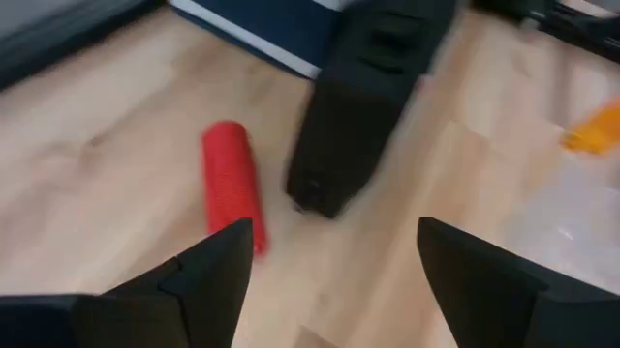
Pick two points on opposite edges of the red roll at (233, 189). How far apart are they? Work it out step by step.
True size ≈ 3.9 cm
Endpoints: (204, 194), (258, 185)
Size in the image = √((258 - 204)² + (194 - 185)²) = 55 px
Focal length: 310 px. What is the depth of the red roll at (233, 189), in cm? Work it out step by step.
Distance from the camera = focal length × true size / size in the image = 310 × 3.9 / 55 = 22.0 cm
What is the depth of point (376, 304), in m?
0.228
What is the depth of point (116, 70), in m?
0.319
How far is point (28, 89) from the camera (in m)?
0.289
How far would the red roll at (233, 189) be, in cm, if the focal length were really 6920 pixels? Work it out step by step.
Distance from the camera = focal length × true size / size in the image = 6920 × 3.9 / 55 = 490.7 cm
